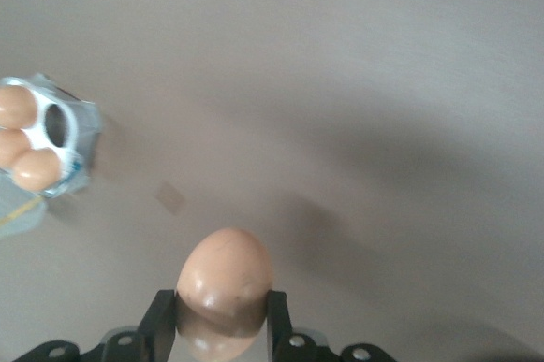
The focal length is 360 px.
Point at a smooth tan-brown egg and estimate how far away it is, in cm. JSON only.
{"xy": [36, 170], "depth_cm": 33.4}
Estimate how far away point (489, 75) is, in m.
0.23
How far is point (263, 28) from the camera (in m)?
0.28
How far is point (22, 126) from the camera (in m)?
0.34
